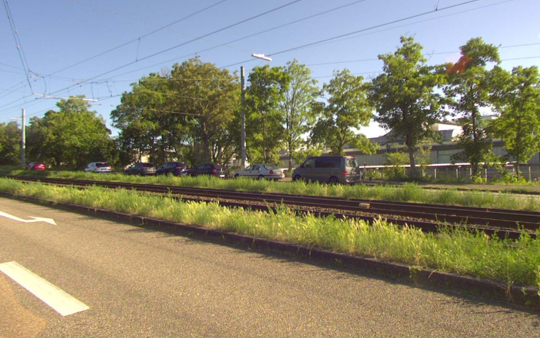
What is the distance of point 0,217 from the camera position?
10.8 m

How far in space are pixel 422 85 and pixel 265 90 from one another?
16.4 meters

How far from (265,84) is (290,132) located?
18.7 ft

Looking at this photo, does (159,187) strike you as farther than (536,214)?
Yes

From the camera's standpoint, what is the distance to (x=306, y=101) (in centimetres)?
4240

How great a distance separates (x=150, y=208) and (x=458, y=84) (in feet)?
77.6

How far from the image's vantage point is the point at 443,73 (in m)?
24.5

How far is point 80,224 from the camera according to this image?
9181 mm

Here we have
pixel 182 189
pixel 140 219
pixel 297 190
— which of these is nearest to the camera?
pixel 140 219

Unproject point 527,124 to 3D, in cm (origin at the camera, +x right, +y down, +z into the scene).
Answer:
(1660, -280, 2326)

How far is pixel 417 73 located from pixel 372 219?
21.2 meters

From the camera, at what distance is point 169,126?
54408 mm

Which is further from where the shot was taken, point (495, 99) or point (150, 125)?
point (150, 125)

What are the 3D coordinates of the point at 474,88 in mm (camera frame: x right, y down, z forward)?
(15914, -6059, 28161)

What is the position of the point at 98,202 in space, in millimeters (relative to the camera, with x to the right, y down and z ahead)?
(-5062, 952, 11228)

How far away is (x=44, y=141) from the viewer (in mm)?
74411

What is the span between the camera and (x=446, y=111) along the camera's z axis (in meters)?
25.3

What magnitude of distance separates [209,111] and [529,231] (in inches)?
1560

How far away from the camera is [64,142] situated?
72.5 m

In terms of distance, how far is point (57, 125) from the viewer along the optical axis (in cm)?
6357

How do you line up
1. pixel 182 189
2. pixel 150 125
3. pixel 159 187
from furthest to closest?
pixel 150 125, pixel 159 187, pixel 182 189

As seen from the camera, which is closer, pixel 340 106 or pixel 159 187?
pixel 159 187

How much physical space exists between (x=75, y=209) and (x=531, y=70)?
2722cm
